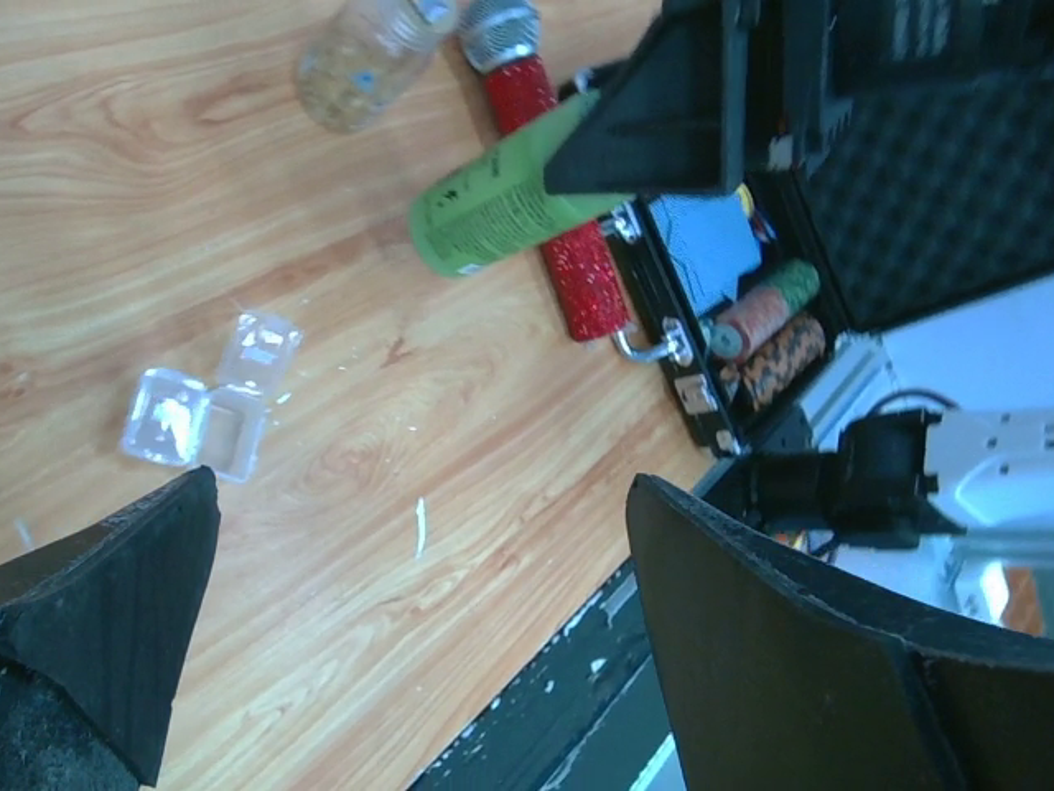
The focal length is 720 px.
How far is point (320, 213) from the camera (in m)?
0.394
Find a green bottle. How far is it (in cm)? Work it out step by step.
Pixel: (486, 213)
Edge pixels: (494, 146), (540, 243)
Size in the image = √((540 - 494)² + (243 - 146)²) = 107 px
Real size ≈ 5.0 cm
Depth = focal length × real size / size in the image = 720 × 5.0 / 107 = 33.6 cm
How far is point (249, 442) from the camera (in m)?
0.335
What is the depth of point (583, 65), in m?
0.542
